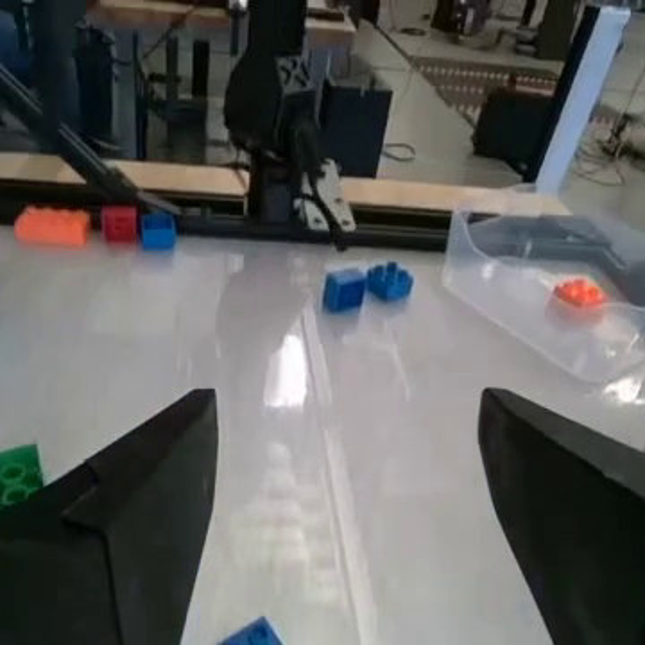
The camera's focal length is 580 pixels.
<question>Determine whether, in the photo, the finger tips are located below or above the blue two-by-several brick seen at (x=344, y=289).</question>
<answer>below</answer>
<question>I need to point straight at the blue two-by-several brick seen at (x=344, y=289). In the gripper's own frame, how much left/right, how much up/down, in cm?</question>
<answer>right by 4.1 cm, down by 9.8 cm</answer>
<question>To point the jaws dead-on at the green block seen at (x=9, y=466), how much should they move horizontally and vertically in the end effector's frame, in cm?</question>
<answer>left by 16.8 cm, down by 13.8 cm</answer>
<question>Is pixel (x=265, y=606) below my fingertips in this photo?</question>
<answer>yes</answer>
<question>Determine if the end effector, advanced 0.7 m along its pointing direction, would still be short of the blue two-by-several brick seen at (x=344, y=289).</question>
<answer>no</answer>
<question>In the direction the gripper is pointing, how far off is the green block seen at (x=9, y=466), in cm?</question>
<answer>18.3 cm</answer>
